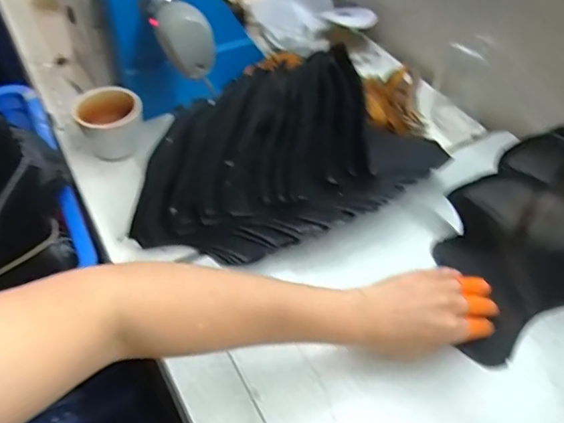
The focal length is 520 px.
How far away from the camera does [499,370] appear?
480mm

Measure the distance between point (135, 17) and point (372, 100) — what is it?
1.013ft

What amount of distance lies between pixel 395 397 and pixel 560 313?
0.197 meters

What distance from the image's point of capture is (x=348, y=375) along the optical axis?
0.482m

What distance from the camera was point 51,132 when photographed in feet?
2.292

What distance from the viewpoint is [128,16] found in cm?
62.3

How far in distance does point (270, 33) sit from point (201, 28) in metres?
0.301

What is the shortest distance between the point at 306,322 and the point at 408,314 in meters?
0.090

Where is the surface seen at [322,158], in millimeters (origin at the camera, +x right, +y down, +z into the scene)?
(42, -55, 533)

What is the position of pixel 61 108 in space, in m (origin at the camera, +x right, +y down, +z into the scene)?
(-0.315, -0.148, 0.737)

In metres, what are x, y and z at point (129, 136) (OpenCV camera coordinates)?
(-0.200, -0.098, 0.677)

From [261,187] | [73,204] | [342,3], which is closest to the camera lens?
[261,187]

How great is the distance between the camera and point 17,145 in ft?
2.006

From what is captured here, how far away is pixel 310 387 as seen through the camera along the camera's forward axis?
47.6 cm

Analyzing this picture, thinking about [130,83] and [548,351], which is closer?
[548,351]

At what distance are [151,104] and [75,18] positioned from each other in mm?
167

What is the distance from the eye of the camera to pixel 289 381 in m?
0.478

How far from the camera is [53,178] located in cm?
56.6

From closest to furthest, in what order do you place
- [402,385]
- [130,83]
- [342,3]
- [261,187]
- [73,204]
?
[402,385], [261,187], [73,204], [130,83], [342,3]

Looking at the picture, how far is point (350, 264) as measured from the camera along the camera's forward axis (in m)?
0.577

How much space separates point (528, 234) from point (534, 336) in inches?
3.93

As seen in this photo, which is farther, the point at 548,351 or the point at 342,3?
the point at 342,3

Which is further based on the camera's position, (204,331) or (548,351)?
(548,351)
